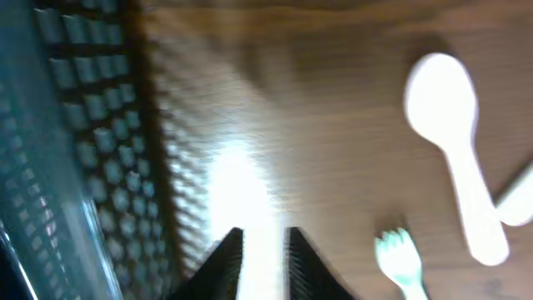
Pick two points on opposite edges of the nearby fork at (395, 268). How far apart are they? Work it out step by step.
True size ≈ 2.8 cm
Opposite edges: (382, 272), (420, 261)
Size in the image = √((420 − 382)² + (272 − 261)²) = 40 px
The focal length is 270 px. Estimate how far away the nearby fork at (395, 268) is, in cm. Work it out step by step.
Depth = focal length × true size / size in the image = 270 × 2.8 / 40 = 18.9 cm
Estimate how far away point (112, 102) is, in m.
0.104
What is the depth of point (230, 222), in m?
0.177
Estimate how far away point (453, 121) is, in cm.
15.1
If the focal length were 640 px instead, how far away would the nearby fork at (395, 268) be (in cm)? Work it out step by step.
Depth = focal length × true size / size in the image = 640 × 2.8 / 40 = 44.8 cm
